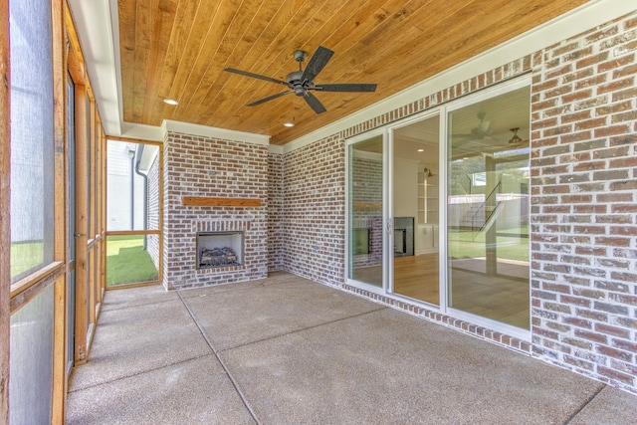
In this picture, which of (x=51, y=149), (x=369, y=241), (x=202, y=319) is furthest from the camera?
(x=369, y=241)

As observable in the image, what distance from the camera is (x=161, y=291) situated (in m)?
4.68

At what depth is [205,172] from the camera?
16.6 feet

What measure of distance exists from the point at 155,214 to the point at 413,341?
4.63 meters

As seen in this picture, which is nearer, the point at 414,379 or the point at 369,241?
the point at 414,379

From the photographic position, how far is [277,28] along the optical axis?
7.97 ft

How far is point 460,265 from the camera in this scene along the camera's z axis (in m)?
3.32

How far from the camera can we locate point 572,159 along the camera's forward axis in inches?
90.0

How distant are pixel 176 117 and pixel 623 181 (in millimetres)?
5132

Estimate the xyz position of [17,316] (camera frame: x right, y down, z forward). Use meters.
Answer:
(-1.13, 0.39, 1.13)

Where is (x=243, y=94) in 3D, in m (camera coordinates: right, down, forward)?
(-0.92, -1.45, 3.68)

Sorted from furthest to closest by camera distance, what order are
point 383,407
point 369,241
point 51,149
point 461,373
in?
1. point 369,241
2. point 461,373
3. point 383,407
4. point 51,149

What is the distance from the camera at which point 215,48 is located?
8.88 feet

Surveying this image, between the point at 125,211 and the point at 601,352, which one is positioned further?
the point at 125,211

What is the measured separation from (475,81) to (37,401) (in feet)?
12.7

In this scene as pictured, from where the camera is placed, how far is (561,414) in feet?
5.91

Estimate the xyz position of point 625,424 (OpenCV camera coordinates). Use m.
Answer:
(1.76, 1.21, 1.72)

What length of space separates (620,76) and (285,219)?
5.23 meters

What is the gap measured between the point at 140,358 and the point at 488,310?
3.24 m

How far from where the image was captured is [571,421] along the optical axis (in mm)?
1744

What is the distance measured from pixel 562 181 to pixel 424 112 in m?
1.65

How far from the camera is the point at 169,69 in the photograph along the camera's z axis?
307 centimetres

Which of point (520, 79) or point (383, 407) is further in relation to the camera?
point (520, 79)
